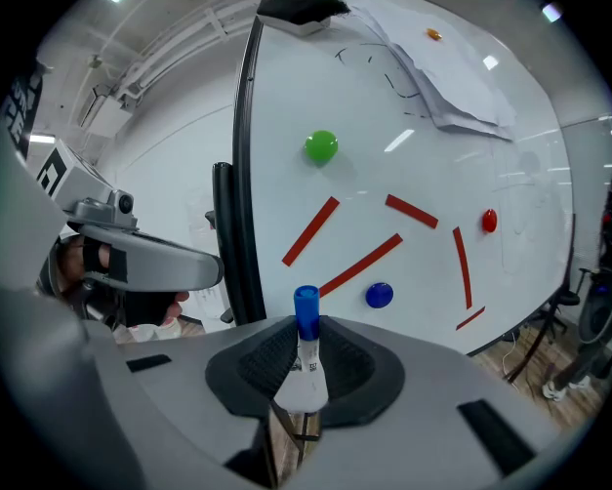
1. Which lies at the greater depth: the green magnet at (322, 145) or the blue magnet at (378, 295)?
Options: the blue magnet | the green magnet
the blue magnet
2. Quick one: depth of the whiteboard at (286, 121)?
Options: 55 millimeters | 120 millimeters
120 millimeters
3. What is the Euclidean distance between the blue magnet at (378, 295) and the whiteboard at (286, 121)?
Options: 352 millimeters | 199 millimeters | 623 millimeters
199 millimeters
4. Which sits in front relative to the camera, the spot at pixel (194, 237) or the marker at (306, 333)?
Options: the spot at pixel (194, 237) | the marker at (306, 333)
the marker at (306, 333)
5. In this picture, how far from the camera is the spot at pixel (395, 140)?
Options: 167 millimeters | 112 millimeters
112 millimeters
6. how far away is the spot at pixel (273, 135) from the camera in this shot
Options: 57 millimeters | 125 millimeters
125 millimeters
